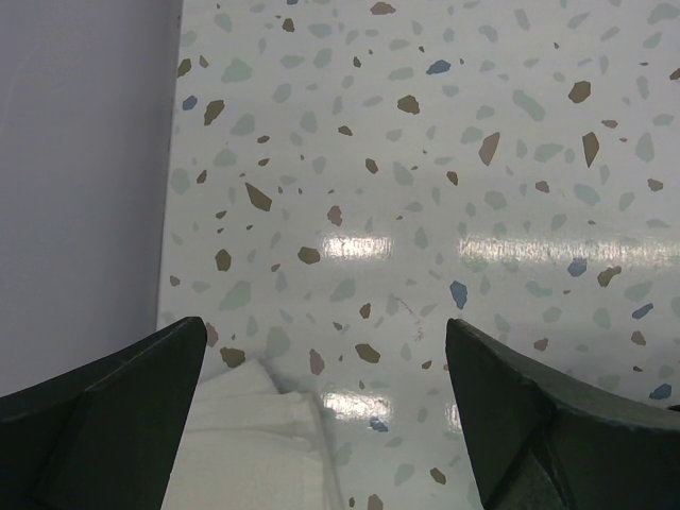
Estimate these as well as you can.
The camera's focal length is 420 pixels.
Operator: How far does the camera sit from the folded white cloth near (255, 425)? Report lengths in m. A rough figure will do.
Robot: 0.31 metres.
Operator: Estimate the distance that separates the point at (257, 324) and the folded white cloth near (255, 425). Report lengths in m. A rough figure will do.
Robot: 0.08 metres.
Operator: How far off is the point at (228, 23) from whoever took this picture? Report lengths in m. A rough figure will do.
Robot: 0.37 metres.
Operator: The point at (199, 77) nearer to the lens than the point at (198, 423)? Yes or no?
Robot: No.
